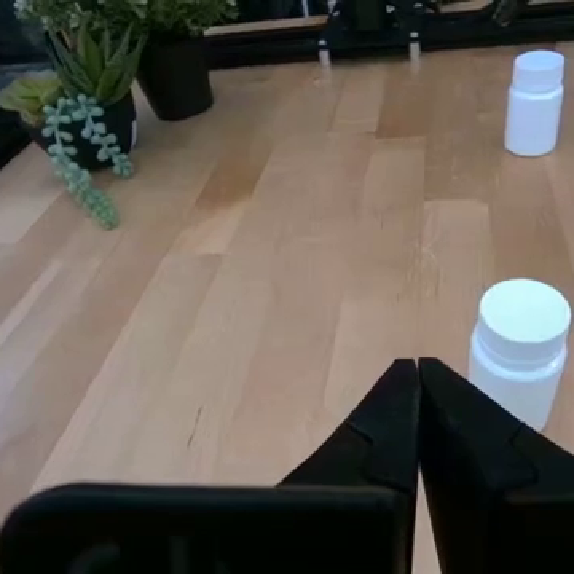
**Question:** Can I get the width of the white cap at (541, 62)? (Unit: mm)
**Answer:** About 35 mm

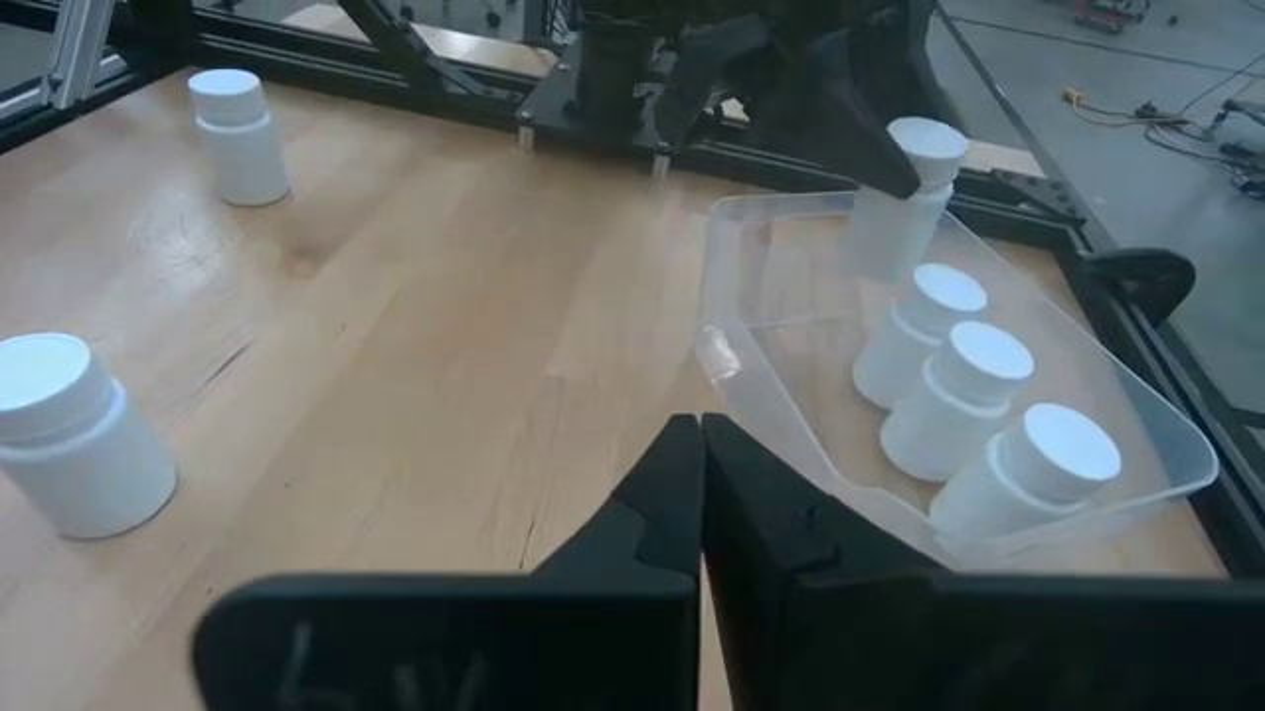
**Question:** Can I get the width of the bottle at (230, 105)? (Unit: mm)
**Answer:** About 38 mm

